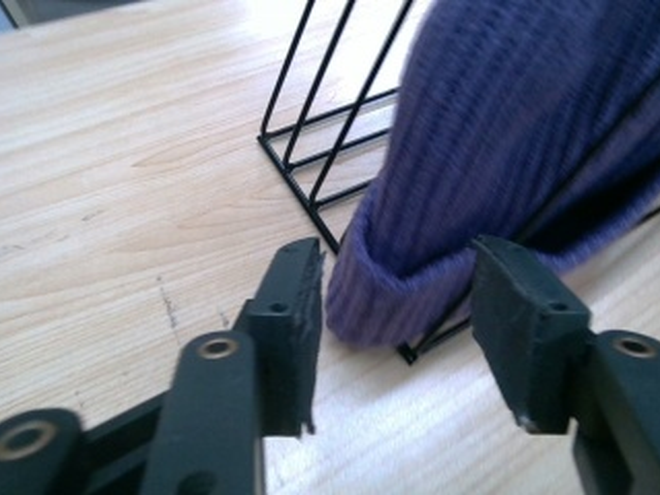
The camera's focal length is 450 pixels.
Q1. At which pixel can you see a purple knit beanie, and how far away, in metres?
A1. (535, 133), 0.133 m

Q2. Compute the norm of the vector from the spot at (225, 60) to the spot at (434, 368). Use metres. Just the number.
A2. 0.254

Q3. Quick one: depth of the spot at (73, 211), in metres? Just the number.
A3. 0.243

